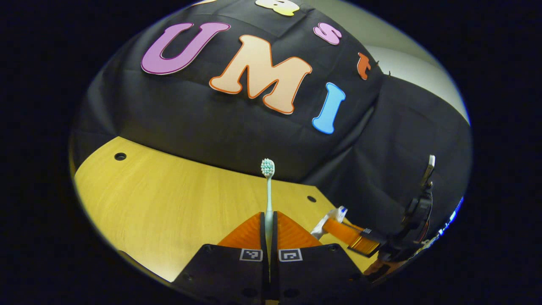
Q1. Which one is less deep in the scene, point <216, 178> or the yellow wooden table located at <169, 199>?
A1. the yellow wooden table located at <169, 199>

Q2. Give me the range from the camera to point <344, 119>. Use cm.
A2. 66.4 cm

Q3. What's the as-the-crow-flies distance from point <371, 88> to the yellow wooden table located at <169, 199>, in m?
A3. 1.257 m

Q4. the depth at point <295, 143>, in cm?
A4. 62.6 cm

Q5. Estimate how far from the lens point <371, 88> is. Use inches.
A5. 25.5 in

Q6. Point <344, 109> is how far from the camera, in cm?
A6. 63.9 cm

